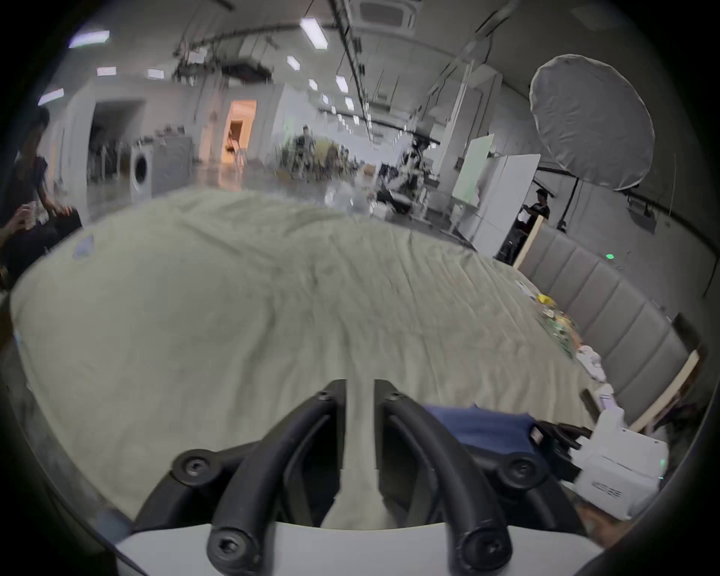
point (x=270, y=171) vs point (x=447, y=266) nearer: point (x=447, y=266)
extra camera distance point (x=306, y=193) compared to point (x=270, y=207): 2.85 m
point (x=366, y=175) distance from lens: 6.21 m
